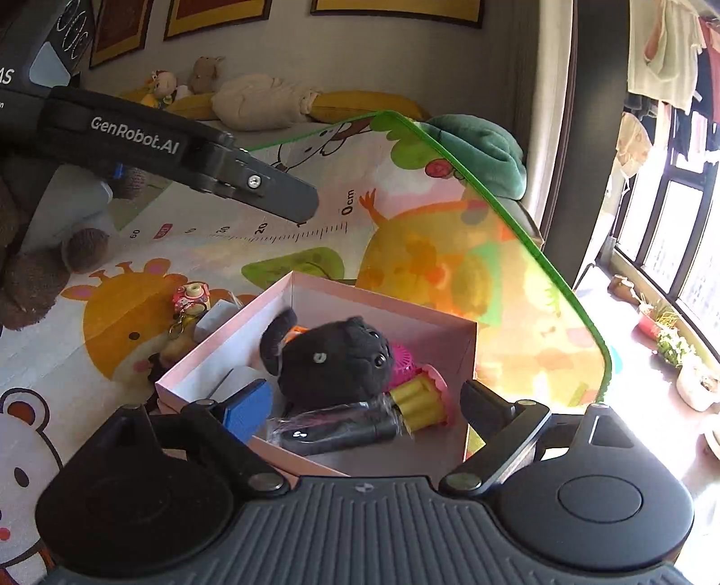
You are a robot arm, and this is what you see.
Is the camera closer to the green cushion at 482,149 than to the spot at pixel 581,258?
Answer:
yes
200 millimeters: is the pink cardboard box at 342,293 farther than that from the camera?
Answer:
yes
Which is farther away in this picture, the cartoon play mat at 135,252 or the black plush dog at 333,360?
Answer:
the cartoon play mat
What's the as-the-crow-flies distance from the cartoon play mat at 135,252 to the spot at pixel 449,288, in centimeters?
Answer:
~50.6 centimeters
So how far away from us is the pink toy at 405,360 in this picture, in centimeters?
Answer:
~29.8 centimeters
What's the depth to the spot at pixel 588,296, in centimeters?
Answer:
~202.3 centimeters
